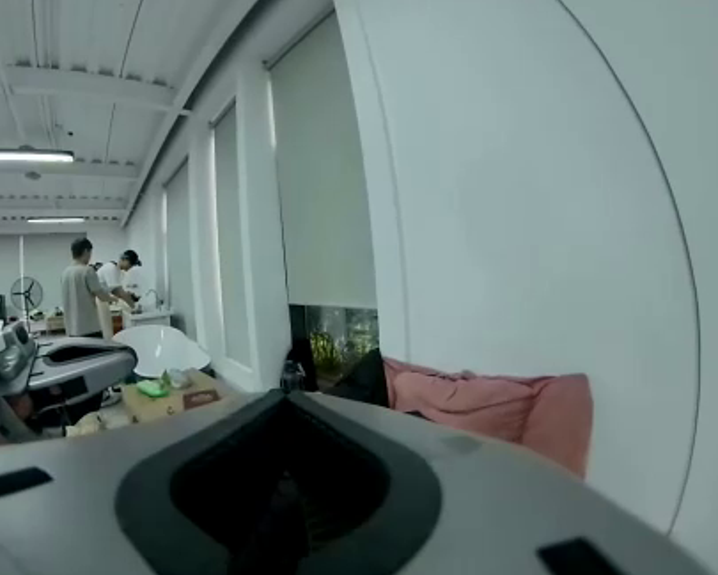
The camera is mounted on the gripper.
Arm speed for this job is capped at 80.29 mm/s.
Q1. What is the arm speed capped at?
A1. 80.29 mm/s

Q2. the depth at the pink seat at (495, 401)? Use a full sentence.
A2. The camera is separated from the pink seat at (495, 401) by 0.68 m.

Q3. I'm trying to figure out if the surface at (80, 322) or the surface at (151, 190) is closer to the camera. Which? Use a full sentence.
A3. Of the surface at (80, 322) and the surface at (151, 190), the one in front from the camera's view is the surface at (80, 322).

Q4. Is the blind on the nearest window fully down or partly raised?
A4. Partly raised

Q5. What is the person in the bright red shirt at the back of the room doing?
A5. Nobody there is wearing a bright red shirt; the two people are in light-coloured tops.

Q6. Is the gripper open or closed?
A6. I can't tell, because no gripper fingers or jaws can be made out clearly in this view.

